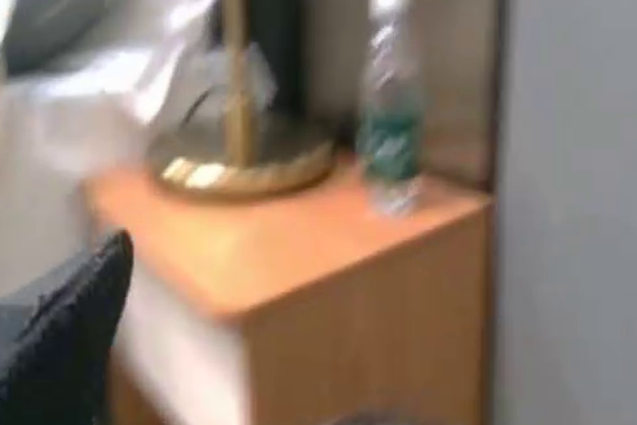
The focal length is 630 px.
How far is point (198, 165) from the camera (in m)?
0.712
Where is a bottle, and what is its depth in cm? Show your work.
Position in the image: (389, 137)
Edge pixels: (362, 95), (423, 98)
Size in pixels = √((423 − 362)² + (98 − 95)²) = 61 px
Actual size ≈ 6.5 cm
Distance = focal length × actual size / size in pixels = 630 × 6.5 / 61 = 67.1 cm
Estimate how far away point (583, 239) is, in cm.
62.5
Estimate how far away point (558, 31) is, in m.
0.604
